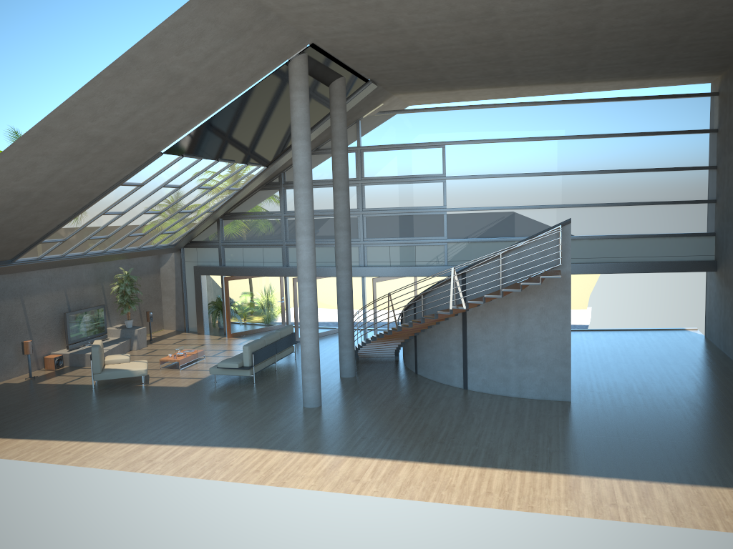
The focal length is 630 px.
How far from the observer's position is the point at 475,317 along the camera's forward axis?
1334cm

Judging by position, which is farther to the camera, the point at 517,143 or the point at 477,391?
the point at 517,143

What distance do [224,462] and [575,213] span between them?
39.1ft

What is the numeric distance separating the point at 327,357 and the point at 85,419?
644cm

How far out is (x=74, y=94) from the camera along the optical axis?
943 cm

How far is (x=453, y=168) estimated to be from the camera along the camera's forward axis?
1785cm

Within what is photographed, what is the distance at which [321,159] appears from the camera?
18.8 m

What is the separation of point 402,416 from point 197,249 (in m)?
11.6

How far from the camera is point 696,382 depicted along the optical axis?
13692mm

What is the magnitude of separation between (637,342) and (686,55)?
7.71 metres

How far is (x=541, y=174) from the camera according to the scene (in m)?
17.5

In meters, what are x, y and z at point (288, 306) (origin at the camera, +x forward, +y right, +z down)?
(19.68, -2.43, 0.99)

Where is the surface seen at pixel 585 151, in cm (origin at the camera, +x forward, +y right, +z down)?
(1733, 599, -335)

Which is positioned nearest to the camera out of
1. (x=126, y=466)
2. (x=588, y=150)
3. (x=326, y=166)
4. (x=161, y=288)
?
(x=126, y=466)

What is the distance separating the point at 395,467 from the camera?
9.66 meters

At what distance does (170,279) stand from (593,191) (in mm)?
13915

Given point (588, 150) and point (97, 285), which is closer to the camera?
point (588, 150)

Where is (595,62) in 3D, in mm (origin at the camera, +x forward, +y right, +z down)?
(14541, 5239, -4862)

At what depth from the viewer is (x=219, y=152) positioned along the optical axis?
14797 millimetres

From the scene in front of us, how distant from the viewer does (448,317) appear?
45.0 ft

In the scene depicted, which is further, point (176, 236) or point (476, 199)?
point (176, 236)

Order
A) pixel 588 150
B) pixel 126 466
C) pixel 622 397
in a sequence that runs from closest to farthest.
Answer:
1. pixel 126 466
2. pixel 622 397
3. pixel 588 150

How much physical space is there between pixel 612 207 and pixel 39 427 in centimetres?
1483
